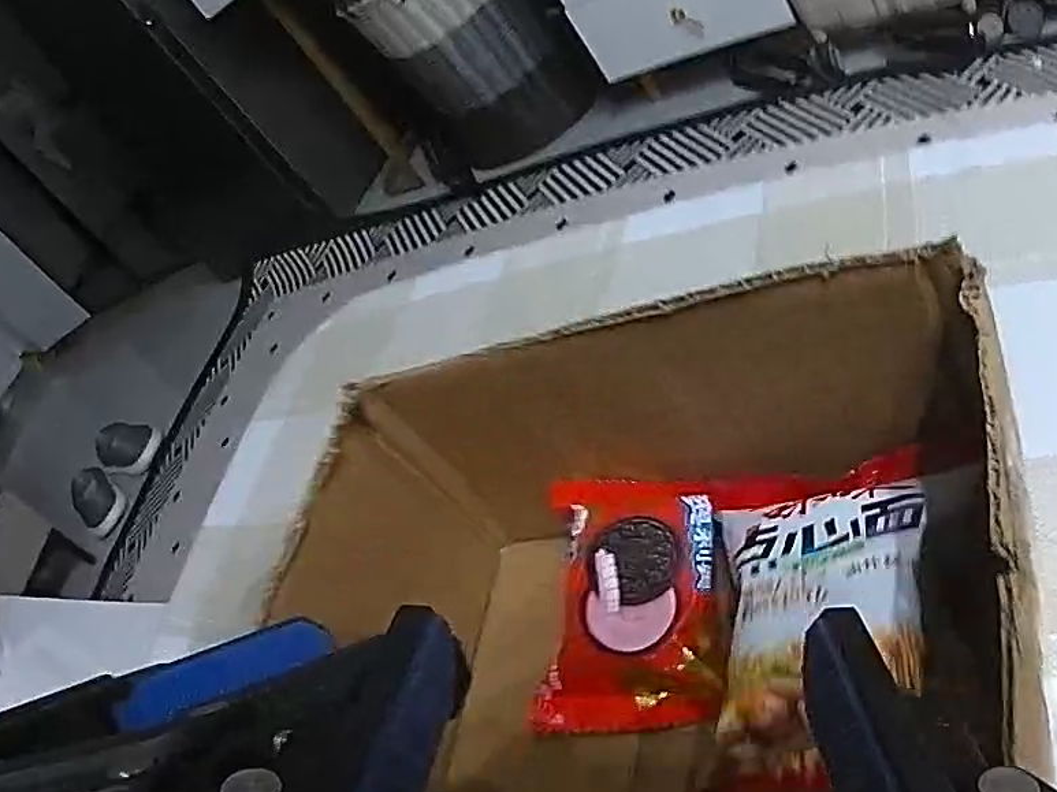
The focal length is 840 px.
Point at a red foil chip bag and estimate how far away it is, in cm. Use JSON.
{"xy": [637, 662], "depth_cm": 23.7}
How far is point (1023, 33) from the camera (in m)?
1.13
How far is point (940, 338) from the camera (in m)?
0.20
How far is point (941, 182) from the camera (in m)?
0.35
